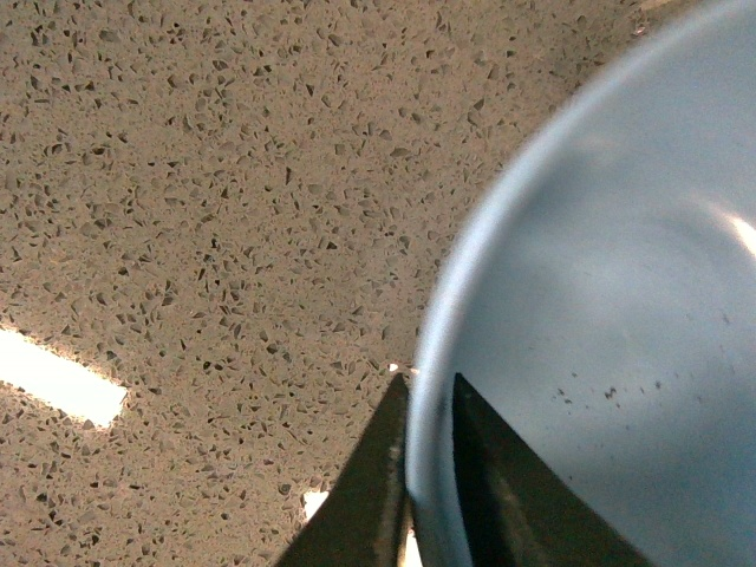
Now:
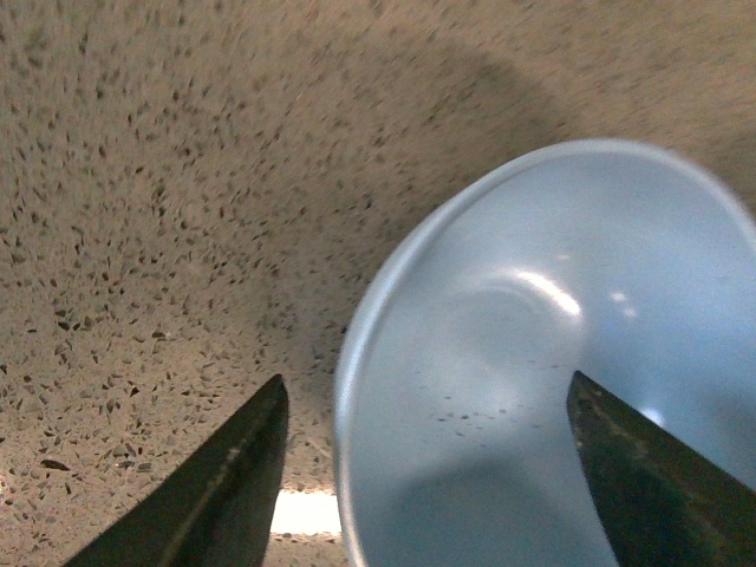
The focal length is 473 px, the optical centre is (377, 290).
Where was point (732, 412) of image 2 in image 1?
out of view
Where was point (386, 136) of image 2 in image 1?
out of view
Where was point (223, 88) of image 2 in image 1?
out of view
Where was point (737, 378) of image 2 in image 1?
out of view
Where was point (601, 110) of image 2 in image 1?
out of view
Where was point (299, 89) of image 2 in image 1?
out of view
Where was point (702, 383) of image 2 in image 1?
out of view
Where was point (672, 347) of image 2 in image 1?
out of view
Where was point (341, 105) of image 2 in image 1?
out of view
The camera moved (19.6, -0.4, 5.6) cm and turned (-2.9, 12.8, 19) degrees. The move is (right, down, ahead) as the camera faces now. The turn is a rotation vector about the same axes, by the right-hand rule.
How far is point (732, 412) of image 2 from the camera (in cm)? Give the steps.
In image 1: out of view, so can't triangulate
Estimated depth ≈ 13.8 cm
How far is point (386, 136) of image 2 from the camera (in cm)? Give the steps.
In image 1: out of view, so can't triangulate
Estimated depth ≈ 15.0 cm
